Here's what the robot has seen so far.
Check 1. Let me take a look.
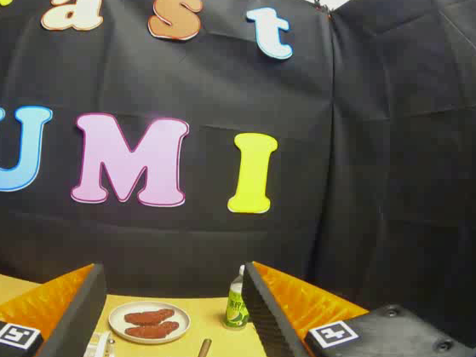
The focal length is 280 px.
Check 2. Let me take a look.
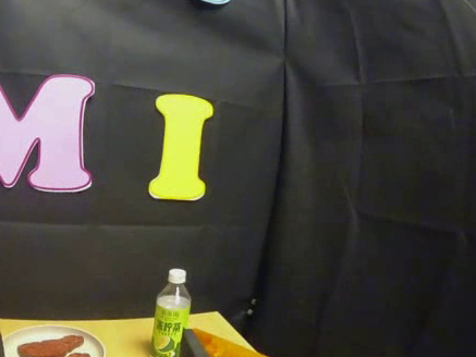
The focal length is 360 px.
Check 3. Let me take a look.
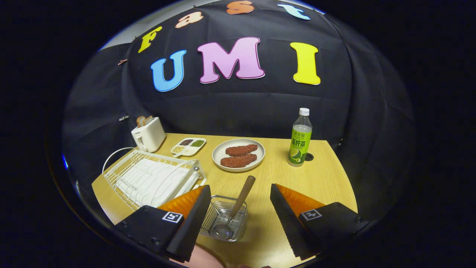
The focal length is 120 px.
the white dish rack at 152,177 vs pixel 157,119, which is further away pixel 157,119
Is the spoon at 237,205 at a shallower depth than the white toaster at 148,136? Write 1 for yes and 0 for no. 1
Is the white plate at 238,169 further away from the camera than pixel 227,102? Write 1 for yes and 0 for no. 0
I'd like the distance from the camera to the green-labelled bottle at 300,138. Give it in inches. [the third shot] 12.7
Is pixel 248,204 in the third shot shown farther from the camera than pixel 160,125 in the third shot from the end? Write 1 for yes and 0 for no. 0
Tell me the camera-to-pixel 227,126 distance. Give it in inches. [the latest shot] 26.6
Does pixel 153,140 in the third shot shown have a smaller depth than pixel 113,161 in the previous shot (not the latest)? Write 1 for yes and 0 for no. 1
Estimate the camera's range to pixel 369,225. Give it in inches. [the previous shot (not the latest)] 34.1
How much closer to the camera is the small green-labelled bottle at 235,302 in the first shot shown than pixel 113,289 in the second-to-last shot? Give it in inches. 8.0
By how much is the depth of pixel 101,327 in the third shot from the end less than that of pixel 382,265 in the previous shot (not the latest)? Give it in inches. 12.2
